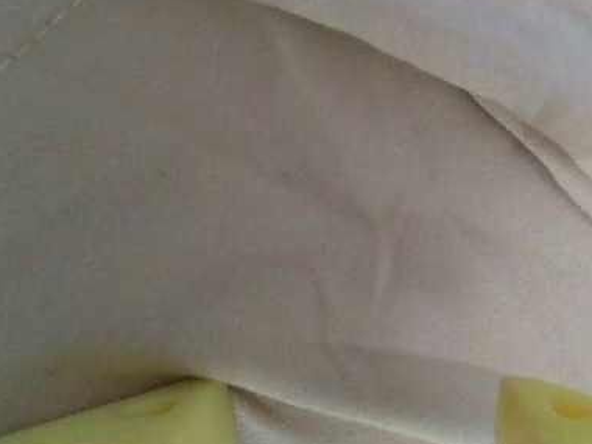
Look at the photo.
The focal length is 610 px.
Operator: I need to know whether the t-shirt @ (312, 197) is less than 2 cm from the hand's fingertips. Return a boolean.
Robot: False
